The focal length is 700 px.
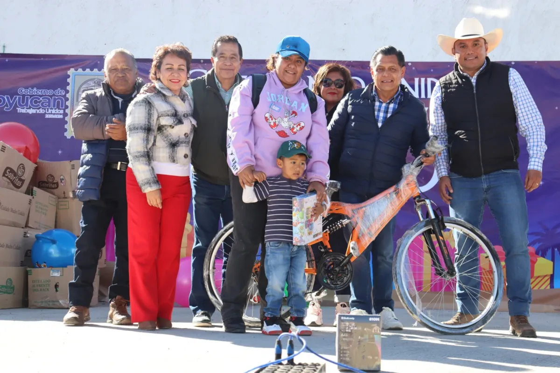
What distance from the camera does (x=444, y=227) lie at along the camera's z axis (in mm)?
4004

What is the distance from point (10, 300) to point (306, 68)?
305 cm

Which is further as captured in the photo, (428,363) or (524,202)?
(524,202)

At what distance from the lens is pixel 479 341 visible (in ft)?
11.8

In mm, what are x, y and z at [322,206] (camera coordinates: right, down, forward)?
(232, 110, 3793)

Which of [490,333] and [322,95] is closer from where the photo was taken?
[490,333]

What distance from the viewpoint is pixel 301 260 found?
3.75 metres

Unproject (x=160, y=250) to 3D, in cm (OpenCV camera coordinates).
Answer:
(-67, 36, 394)

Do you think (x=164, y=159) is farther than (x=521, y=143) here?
No

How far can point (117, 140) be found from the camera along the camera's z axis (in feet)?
14.0

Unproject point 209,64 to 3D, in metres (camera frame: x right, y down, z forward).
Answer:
(-0.62, -1.07, 6.13)

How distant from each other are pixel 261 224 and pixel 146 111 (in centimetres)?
89

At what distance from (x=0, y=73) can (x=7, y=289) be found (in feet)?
6.58

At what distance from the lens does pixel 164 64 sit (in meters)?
3.99

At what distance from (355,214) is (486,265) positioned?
3.40 ft

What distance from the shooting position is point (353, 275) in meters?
4.08

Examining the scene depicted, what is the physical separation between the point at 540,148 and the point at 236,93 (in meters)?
1.83

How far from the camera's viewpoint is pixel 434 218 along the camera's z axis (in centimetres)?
397

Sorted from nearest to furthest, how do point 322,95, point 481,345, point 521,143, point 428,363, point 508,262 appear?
1. point 428,363
2. point 481,345
3. point 508,262
4. point 322,95
5. point 521,143

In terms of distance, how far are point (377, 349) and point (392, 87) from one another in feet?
6.59

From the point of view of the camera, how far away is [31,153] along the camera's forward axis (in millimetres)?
5848

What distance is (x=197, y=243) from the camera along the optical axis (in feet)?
14.5

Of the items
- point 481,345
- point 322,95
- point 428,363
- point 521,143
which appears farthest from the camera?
point 521,143
